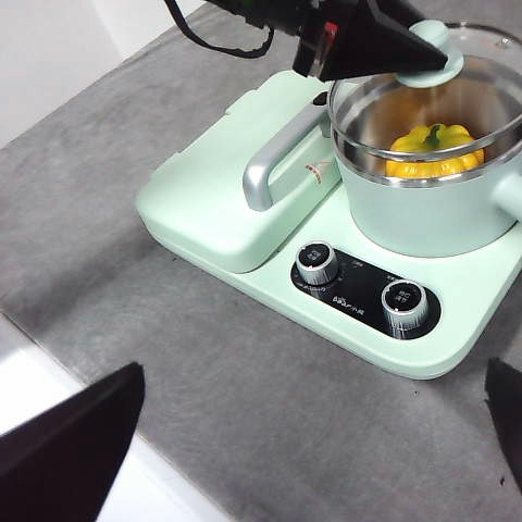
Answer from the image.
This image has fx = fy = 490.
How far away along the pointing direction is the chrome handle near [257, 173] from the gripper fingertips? That'd be 31.5 cm.
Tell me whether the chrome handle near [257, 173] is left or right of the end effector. Confirmed: left.
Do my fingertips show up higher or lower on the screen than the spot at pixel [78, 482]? In the photo, the fingertips appear higher than the spot at pixel [78, 482].
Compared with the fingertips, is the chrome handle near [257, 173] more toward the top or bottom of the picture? The chrome handle near [257, 173] is closer to the top edge than the fingertips.
